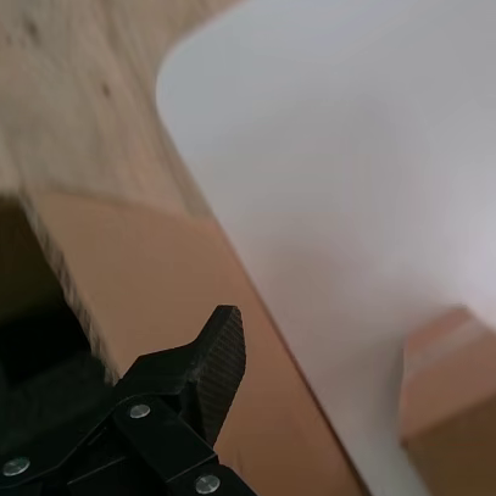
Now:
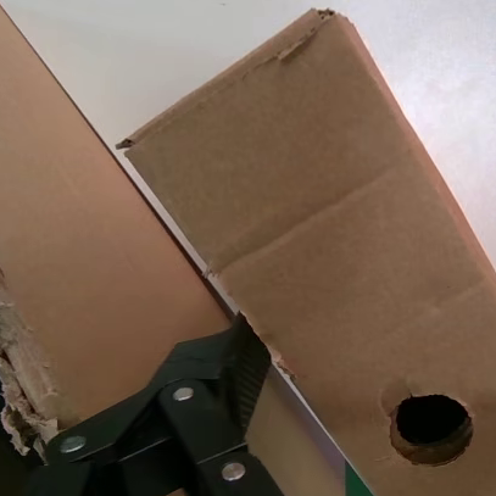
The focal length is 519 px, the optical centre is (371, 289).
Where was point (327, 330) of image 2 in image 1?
out of view
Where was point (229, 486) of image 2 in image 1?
on the gripper
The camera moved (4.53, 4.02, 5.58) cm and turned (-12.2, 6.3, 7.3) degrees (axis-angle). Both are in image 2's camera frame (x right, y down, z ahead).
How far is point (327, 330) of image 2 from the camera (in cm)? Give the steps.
Match in image 1: out of view, so can't triangulate
Depth by eye: about 12.5 cm
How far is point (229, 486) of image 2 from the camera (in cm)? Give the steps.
Match in image 1: it moves with the camera, so can't triangulate
Depth by eye: about 8.5 cm
